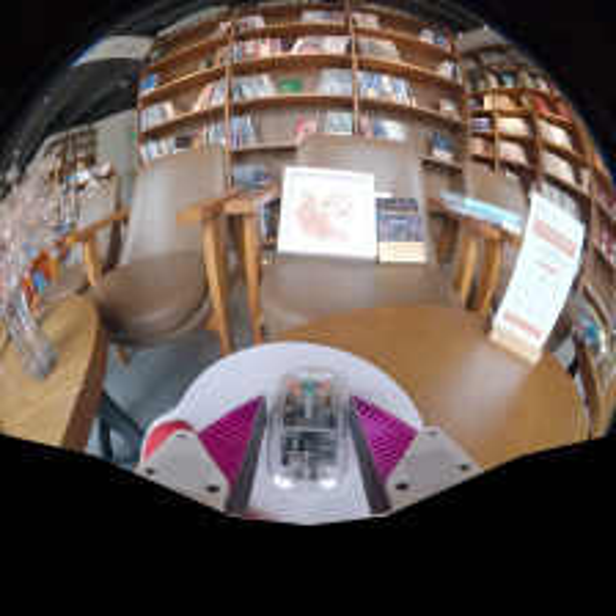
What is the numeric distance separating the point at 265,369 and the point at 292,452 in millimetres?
110

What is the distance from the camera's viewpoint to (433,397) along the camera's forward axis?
0.213 meters

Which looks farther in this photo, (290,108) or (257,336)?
(290,108)

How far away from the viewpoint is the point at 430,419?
0.631ft

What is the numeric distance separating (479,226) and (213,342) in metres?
1.078

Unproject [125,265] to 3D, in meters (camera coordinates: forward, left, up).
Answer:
(0.726, 0.717, 0.163)

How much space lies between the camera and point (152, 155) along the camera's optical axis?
1.339m

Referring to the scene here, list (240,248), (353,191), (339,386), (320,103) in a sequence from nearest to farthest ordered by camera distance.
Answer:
1. (339,386)
2. (353,191)
3. (240,248)
4. (320,103)

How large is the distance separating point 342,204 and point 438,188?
1629mm

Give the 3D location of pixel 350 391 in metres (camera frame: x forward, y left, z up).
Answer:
(0.222, -0.041, -0.082)

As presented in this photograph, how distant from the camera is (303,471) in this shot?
13.4 cm

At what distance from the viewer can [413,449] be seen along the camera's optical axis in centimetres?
8.3

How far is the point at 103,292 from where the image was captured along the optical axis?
1.811ft

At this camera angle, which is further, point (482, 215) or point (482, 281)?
point (482, 281)

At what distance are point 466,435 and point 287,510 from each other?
0.176 meters

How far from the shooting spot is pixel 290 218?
2.324 ft

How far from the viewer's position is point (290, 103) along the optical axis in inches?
50.52

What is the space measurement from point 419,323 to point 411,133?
1.907 meters

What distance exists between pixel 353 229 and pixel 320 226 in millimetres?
102

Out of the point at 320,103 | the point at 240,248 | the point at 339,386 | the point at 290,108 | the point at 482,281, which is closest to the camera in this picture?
the point at 339,386

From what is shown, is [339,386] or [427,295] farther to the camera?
[427,295]

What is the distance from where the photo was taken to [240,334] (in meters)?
1.102

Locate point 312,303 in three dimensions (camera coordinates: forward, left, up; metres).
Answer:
(0.514, -0.008, 0.007)
